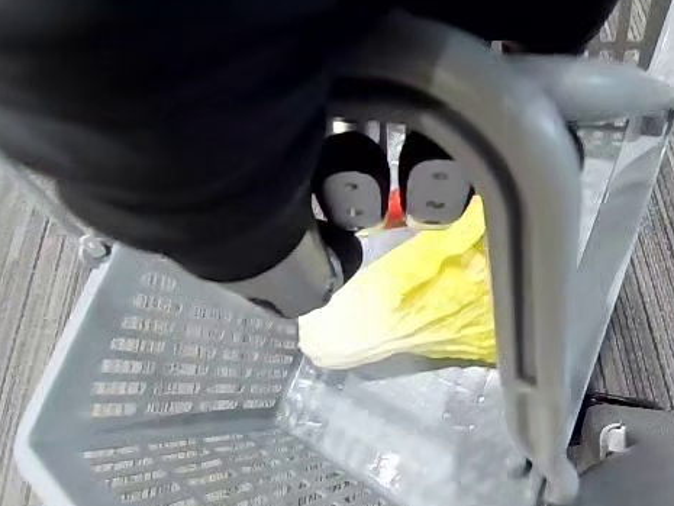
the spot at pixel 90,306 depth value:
11 inches
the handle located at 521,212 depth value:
2 inches
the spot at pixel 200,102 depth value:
2 inches
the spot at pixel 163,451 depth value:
12 inches
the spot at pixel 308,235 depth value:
4 inches
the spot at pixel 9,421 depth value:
28 inches
